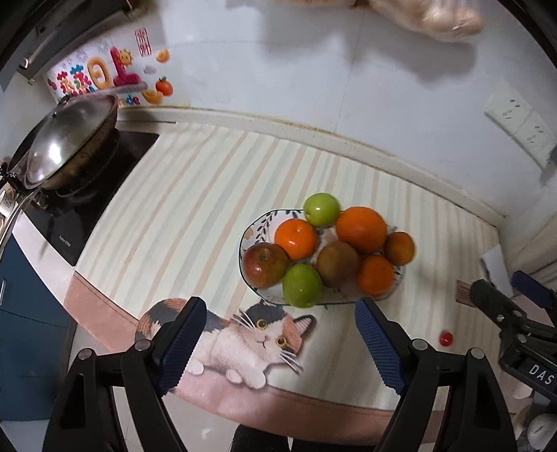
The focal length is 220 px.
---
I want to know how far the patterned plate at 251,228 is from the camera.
35.5 cm.
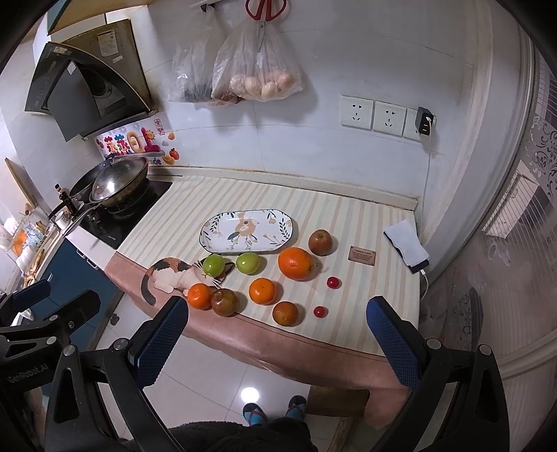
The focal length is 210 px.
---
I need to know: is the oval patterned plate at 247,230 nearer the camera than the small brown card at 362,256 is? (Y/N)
N
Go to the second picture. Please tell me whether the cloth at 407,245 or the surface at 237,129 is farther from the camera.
The surface at 237,129 is further away.
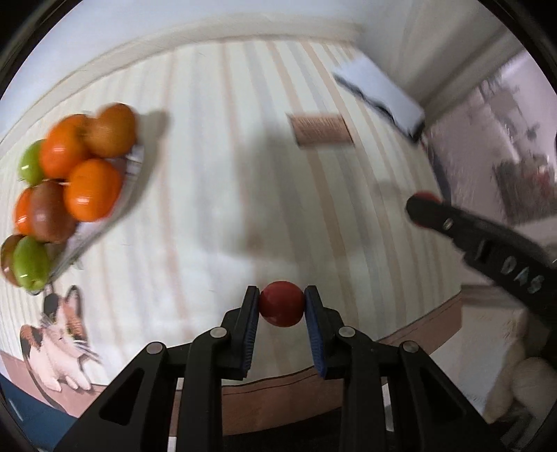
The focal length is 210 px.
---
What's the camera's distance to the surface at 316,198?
It's roughly 21.4 cm from the lens.
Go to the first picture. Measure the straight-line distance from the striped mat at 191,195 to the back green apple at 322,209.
They're about 25.7 cm apart.
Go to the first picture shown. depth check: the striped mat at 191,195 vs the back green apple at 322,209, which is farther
The striped mat, I'd say.
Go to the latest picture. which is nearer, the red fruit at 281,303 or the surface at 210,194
The red fruit at 281,303 sits closer.
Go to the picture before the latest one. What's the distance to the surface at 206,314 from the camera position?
47.5 cm or so.
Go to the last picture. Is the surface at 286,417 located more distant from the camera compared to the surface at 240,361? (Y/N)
Y
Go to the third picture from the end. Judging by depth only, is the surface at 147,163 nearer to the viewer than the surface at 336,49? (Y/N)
N
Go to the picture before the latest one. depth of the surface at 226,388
It's about 95.3 cm away.
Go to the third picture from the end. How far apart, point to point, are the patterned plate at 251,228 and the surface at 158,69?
Roughly 46.9 cm in a straight line.
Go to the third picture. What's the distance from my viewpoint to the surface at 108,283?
Depth: 16.7 cm.
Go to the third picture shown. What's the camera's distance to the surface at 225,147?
The surface at 225,147 sits about 20.7 cm away.
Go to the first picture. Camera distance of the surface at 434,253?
Around 37.4 cm.
